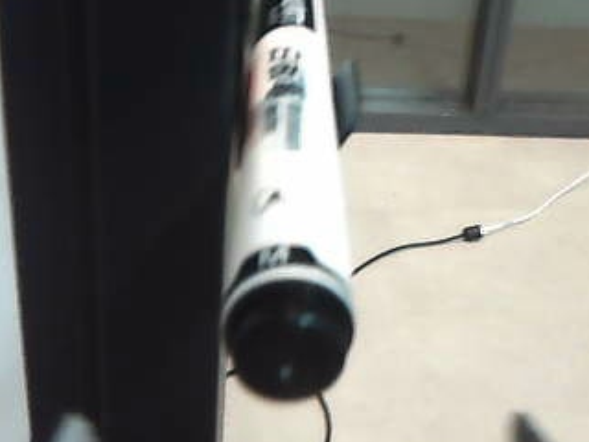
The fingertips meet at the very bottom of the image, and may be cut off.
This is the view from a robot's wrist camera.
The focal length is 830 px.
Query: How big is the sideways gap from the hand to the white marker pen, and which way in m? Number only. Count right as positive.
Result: -0.003
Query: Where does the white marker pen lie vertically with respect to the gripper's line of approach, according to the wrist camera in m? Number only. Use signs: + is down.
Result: -0.014
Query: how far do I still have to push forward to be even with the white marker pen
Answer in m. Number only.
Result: 0.025
